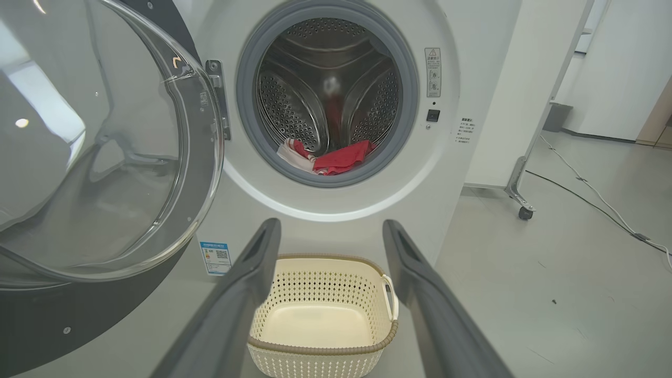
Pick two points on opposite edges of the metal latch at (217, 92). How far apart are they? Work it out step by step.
Actual size ~ 13.8 cm
Edges: (212, 60), (226, 140)
Apparent size = sqrt((226 - 212)**2 + (140 - 60)**2) = 81 px
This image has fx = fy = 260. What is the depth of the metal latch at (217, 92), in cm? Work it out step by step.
Distance = focal length * actual size / apparent size = 260 * 13.8 / 81 = 44.3 cm
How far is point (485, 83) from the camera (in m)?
0.43
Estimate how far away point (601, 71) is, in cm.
254.6
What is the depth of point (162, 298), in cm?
62.9
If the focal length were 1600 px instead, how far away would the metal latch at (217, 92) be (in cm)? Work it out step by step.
Distance = focal length * actual size / apparent size = 1600 * 13.8 / 81 = 272.6 cm
